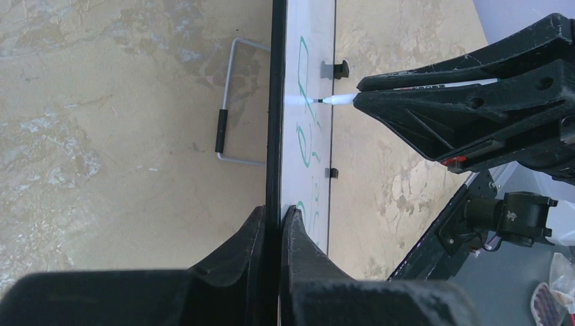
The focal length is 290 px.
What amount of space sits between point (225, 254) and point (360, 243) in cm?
41.6

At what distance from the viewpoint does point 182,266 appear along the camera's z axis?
0.344 meters

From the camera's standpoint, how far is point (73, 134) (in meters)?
0.290

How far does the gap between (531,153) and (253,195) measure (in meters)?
0.288

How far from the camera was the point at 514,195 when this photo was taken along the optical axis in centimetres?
48.9

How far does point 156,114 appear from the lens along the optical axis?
325 mm

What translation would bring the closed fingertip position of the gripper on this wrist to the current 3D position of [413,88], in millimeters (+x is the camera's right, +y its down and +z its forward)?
(92, -77, 51)

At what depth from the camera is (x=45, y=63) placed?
0.278 m

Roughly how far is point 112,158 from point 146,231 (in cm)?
8.8

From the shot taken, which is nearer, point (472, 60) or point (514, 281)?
point (472, 60)

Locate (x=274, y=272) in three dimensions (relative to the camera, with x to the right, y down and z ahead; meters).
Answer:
(-0.007, 0.041, 0.113)

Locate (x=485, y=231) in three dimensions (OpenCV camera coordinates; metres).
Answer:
(0.369, 0.126, 0.549)

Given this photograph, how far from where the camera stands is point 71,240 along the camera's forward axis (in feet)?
0.957

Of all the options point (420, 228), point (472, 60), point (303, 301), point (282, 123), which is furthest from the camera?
point (420, 228)

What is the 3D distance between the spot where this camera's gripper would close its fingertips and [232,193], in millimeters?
231

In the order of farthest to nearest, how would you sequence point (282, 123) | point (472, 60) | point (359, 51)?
point (359, 51), point (472, 60), point (282, 123)

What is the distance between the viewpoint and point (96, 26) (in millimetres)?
296

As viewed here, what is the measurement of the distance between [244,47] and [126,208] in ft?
0.774

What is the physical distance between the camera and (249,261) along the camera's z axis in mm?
82

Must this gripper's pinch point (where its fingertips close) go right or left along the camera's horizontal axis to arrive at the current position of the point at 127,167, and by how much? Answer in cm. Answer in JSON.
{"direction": "left", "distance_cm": 17.0}

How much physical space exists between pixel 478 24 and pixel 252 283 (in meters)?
0.742

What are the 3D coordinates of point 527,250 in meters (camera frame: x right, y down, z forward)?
(0.579, 0.209, 0.706)

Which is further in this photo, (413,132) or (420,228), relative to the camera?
(420,228)

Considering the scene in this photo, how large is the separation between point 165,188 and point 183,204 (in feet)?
0.091

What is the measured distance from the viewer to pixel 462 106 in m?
0.176

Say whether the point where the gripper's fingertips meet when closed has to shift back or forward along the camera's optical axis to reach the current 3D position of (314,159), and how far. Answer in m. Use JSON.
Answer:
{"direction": "forward", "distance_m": 0.074}

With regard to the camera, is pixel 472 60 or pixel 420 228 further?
pixel 420 228
